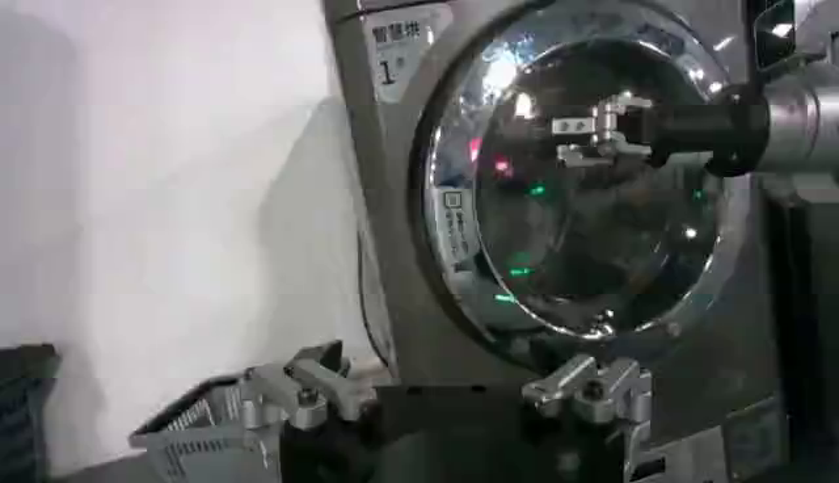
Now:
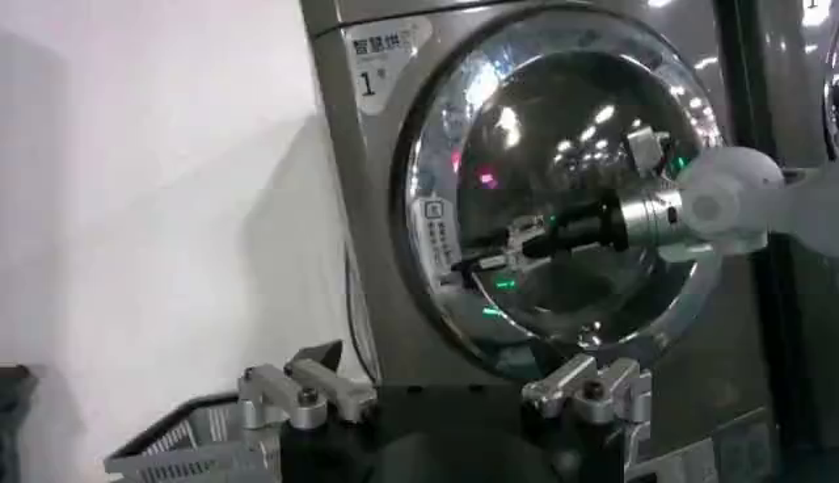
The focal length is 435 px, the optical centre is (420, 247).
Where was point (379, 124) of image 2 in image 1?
[398, 112]
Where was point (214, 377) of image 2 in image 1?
[229, 358]
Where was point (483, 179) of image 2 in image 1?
[500, 166]
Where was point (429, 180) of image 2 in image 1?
[447, 168]
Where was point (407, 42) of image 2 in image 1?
[426, 30]
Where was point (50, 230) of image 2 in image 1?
[70, 213]
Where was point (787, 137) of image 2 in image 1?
hidden
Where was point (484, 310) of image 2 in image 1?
[497, 296]
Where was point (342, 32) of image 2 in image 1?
[362, 19]
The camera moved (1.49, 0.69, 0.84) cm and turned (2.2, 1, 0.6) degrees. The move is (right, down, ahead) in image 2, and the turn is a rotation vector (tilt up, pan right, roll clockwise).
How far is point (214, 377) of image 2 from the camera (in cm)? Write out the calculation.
Match in image 1: (229, 358)
Lens distortion: small
Without the rotation = (229, 358) rotated by (-2.2, -1, -0.6) degrees = (219, 379)
Parallax in x = 219 − 214 = 5 px, too small to triangulate
Depth ≈ 126.9 cm
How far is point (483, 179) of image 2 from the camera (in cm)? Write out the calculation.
Match in image 1: (500, 166)
Lens distortion: small
Without the rotation = (500, 166) rotated by (-2.2, -1, -0.6) degrees = (491, 183)
Parallax in x = 491 − 483 = 8 px, too small to triangulate
Depth ≈ 65.2 cm
